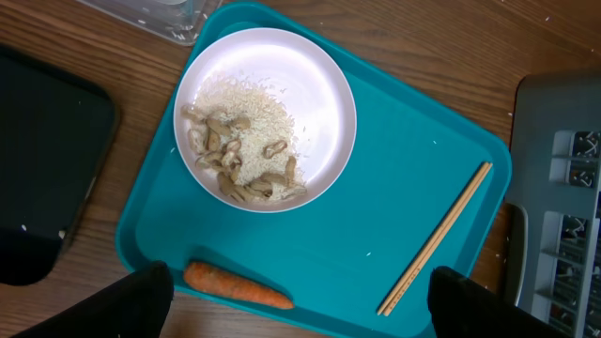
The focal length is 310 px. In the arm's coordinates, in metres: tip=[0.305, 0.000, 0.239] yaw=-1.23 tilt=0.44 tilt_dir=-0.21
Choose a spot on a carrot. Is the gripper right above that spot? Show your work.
Carrot: pixel (208, 278)
Where the gripper would land: (248, 184)
Error right in the picture ≈ -0.042 m
Error up in the picture ≈ -0.093 m
Picture right, in the arm's axes = (cos(yaw), sin(yaw)) = (cos(-1.23), sin(-1.23)) = (0.334, -0.942)
Picture up, in the arm's axes = (-sin(yaw), cos(yaw)) = (0.942, 0.334)
Move = error right × picture right + error up × picture up = -0.042 × (0.334, -0.942) + (-0.093) × (0.942, 0.334) = (-0.102, 0.009) m
New position = tip + move = (0.305, 0.000) + (-0.102, 0.009) = (0.203, 0.009) m
Distance to move = √((-0.102)² + 0.009²) = 0.102 m
Lined up (within 0.02 m)? 0.102 ≥ 0.02, so no
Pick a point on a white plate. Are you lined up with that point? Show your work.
White plate: pixel (257, 54)
Where the gripper would land: (248, 184)
Error right in the picture ≈ 0.011 m
Error up in the picture ≈ 0.133 m
Picture right, in the arm's axes = (cos(yaw), sin(yaw)) = (cos(-1.23), sin(-1.23)) = (0.334, -0.942)
Picture up, in the arm's axes = (-sin(yaw), cos(yaw)) = (0.942, 0.334)
Move = error right × picture right + error up × picture up = 0.011 × (0.334, -0.942) + 0.133 × (0.942, 0.334) = (0.129, 0.034) m
New position = tip + move = (0.305, 0.000) + (0.129, 0.034) = (0.434, 0.034) m
Distance to move = √(0.129² + 0.034²) = 0.133 m
Lined up (within 0.02 m)? 0.133 ≥ 0.02, so no
